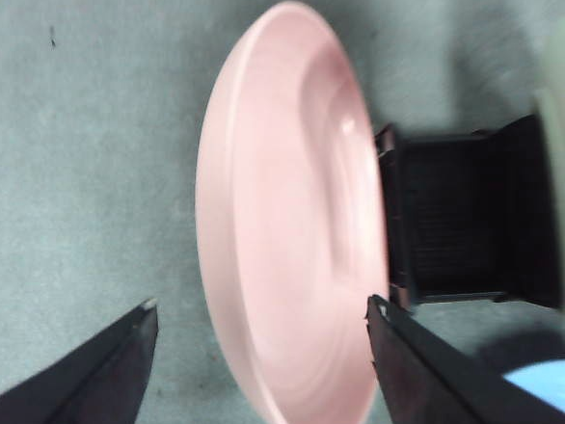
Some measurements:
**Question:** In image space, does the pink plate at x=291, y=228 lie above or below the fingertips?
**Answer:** Above

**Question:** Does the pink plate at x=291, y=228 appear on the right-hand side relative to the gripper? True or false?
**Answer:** True

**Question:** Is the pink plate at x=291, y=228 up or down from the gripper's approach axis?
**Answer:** Down

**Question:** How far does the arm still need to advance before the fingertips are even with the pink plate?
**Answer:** Approximately 12.1 centimeters

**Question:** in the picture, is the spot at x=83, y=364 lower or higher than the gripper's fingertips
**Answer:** Lower

